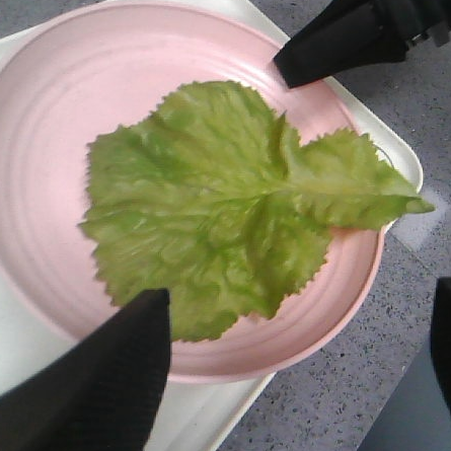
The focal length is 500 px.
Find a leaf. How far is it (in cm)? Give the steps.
Location: (214, 211)
Opposite edges: (166, 96), (297, 291)
Size in pixels = sqrt((297 - 166)**2 + (291 - 96)**2) = 235 px
True size ~ 12.0 cm
Distance from the camera = focal length * true size / size in pixels = 500 * 12.0 / 235 = 25.5 cm
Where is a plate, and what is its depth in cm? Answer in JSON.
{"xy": [90, 74], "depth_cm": 26.7}
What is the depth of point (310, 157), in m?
0.272
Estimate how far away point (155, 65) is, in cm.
28.6
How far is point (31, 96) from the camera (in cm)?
24.4
